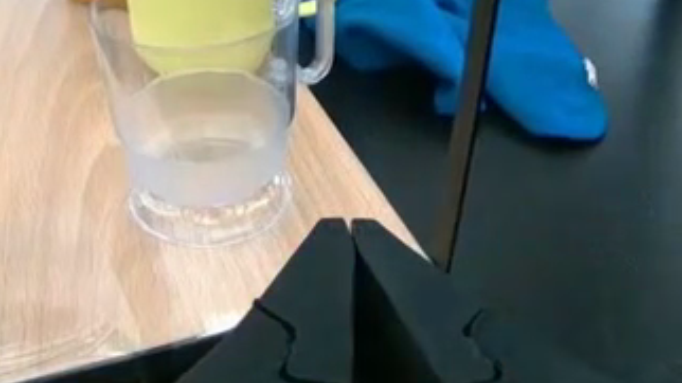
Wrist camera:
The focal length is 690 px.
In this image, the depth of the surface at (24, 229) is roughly 10.7 in.
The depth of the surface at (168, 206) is 11.0 in.
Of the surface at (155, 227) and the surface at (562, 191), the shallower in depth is the surface at (155, 227).
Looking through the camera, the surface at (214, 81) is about 9.5 in away.
